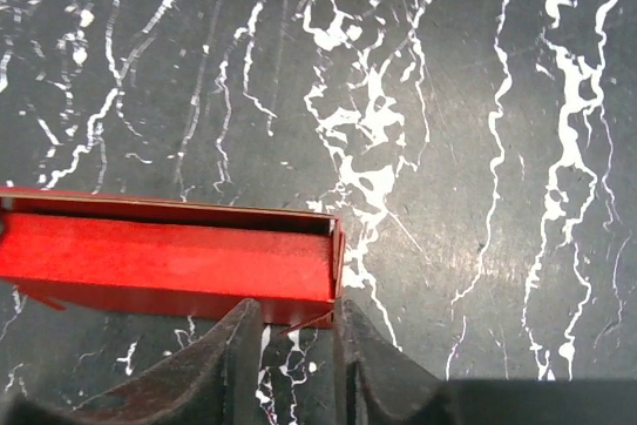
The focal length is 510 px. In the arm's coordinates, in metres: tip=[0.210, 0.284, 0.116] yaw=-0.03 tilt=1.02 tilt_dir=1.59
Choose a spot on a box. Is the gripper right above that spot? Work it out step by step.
Box: pixel (128, 254)
Where the gripper would land: (305, 313)
Error right in the image: about -0.060 m
Error up in the image: about 0.020 m
Image right, in the arm's axes = (cos(yaw), sin(yaw)) = (cos(-0.03), sin(-0.03)) = (1.000, -0.030)
Image up, in the arm's axes = (-sin(yaw), cos(yaw)) = (0.030, 1.000)
Move = error right * image right + error up * image up = -0.060 * (1.000, -0.030) + 0.020 * (0.030, 1.000) = (-0.059, 0.022) m
Target = tip + move = (0.210, 0.284) + (-0.059, 0.022) = (0.151, 0.306) m
Length of the move = sqrt((-0.059)^2 + 0.022^2) = 0.063 m
Lined up (within 0.02 m)? 0.063 >= 0.02, so no
